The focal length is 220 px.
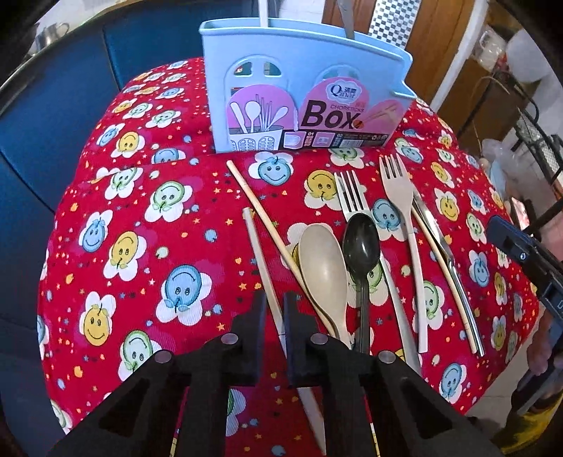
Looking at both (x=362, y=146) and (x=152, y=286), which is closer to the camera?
(x=152, y=286)

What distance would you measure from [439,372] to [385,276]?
0.306 ft

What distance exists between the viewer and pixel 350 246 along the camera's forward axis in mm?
133

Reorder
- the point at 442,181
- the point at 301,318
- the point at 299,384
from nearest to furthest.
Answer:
the point at 299,384 < the point at 301,318 < the point at 442,181

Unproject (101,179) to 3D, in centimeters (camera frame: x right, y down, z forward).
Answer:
(-17.0, -5.9, 15.3)

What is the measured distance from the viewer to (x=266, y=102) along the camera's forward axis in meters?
0.132

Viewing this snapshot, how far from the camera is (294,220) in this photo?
150 millimetres

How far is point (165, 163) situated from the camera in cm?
16.5

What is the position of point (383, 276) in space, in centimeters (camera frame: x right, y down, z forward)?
(7.3, 2.5, 13.6)

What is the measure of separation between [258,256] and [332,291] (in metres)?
0.050

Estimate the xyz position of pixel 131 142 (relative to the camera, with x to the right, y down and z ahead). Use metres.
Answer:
(-0.157, -0.107, 0.179)

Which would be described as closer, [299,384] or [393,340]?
[299,384]

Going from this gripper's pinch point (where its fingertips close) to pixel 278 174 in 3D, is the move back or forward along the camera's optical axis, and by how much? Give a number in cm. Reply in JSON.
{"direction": "forward", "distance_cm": 3.5}

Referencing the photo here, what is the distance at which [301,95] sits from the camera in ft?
0.429

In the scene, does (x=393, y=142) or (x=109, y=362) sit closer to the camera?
(x=109, y=362)

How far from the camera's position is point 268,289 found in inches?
5.02

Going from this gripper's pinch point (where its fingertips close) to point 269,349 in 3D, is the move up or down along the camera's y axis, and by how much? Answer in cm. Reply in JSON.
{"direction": "down", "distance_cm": 2.8}

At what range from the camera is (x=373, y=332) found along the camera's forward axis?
0.119m

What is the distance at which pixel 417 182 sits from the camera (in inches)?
6.99

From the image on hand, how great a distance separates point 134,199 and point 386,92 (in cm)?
22.7

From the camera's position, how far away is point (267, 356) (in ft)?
0.368

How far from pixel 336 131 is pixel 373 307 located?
0.146 m

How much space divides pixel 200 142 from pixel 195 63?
24.8 centimetres

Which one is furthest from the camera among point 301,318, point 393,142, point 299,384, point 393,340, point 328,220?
point 393,142

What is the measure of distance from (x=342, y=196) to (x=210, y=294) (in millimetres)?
117

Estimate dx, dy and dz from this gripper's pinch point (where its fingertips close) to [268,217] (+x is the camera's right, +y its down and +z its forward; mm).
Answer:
(-6, -50, 16)

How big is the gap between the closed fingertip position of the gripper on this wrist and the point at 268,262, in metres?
0.023
